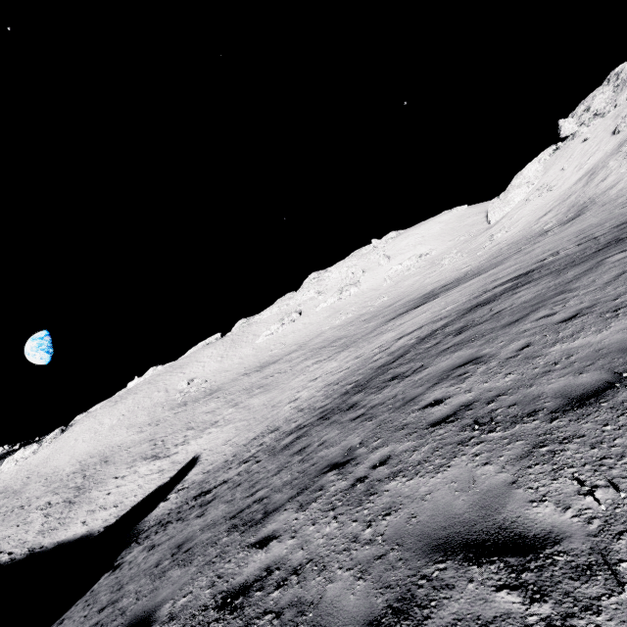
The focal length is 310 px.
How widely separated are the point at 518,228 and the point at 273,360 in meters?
44.9

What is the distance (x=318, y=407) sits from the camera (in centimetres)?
1672

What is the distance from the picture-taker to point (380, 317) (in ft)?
140

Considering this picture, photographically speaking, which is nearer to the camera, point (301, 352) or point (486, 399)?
point (486, 399)

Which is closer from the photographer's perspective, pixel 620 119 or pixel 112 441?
pixel 620 119

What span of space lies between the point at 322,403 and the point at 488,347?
1055 cm

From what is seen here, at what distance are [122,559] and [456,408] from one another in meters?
16.2

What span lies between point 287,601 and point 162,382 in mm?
76553

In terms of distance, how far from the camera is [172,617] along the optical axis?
471cm

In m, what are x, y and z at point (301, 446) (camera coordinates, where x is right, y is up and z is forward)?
(-0.42, -4.56, 10.77)

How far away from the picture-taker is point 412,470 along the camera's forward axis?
4.58 m

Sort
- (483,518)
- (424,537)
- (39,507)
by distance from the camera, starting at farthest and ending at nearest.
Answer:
(39,507), (424,537), (483,518)

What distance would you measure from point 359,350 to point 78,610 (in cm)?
2188

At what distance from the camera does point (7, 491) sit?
5212 centimetres

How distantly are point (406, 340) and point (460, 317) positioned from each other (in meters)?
4.04

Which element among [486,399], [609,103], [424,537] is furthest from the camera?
[609,103]

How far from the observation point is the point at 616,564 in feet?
6.82

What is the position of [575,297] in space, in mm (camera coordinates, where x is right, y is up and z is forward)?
(6962, 429, 8328)

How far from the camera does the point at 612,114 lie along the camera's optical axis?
4638cm

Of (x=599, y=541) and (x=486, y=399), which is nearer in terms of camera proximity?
(x=599, y=541)

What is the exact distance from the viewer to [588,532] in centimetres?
236

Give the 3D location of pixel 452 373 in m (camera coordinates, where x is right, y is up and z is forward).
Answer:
(3.46, -1.50, 7.82)

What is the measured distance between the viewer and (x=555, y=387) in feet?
15.1
